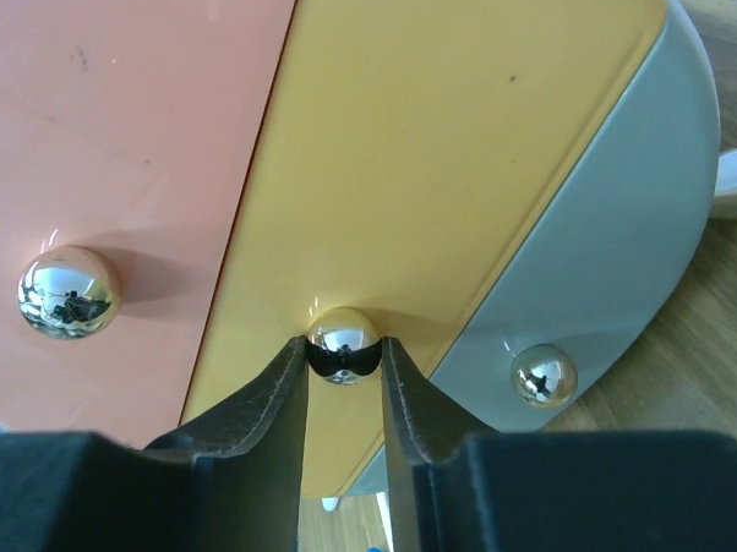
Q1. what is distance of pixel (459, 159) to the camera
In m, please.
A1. Roughly 0.126 m.

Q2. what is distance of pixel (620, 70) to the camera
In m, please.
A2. Roughly 0.118 m.

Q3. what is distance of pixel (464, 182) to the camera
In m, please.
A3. Roughly 0.130 m.

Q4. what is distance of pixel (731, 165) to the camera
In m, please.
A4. Roughly 0.172 m.

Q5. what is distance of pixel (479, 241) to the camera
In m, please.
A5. Roughly 0.141 m.

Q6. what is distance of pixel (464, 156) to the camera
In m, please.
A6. Roughly 0.126 m.

